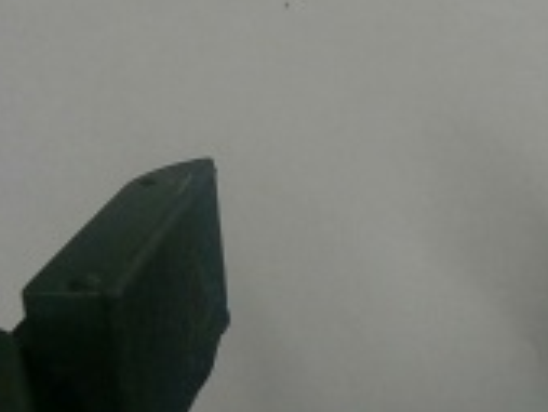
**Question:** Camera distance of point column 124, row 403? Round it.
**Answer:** 8cm

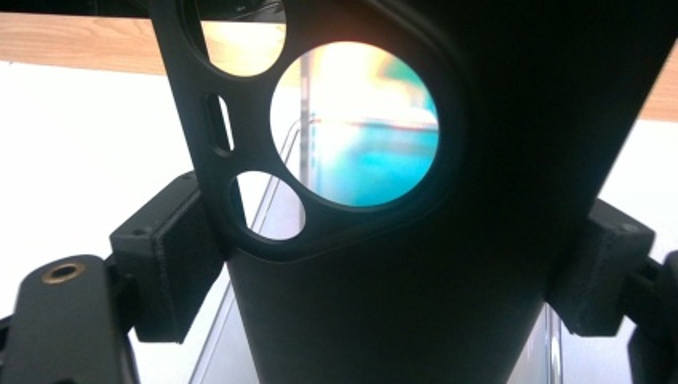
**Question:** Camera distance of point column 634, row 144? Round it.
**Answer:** 20cm

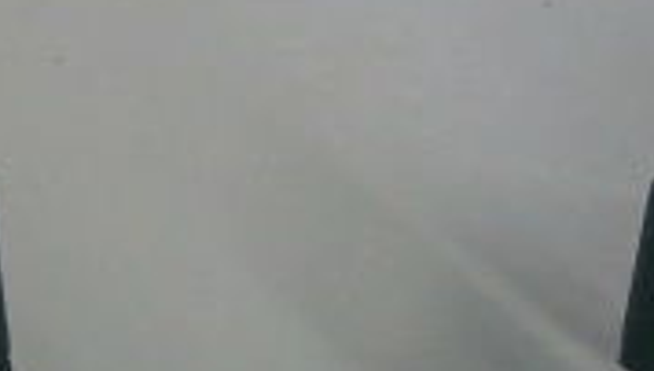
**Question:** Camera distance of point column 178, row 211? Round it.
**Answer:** 17cm

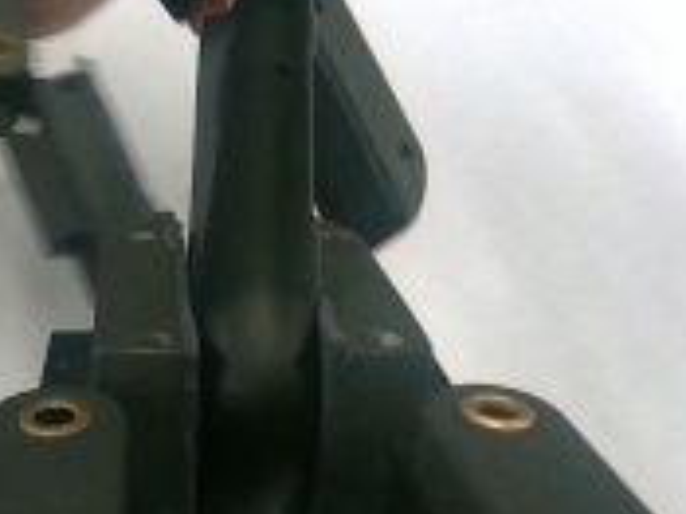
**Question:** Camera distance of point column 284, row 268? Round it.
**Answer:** 9cm

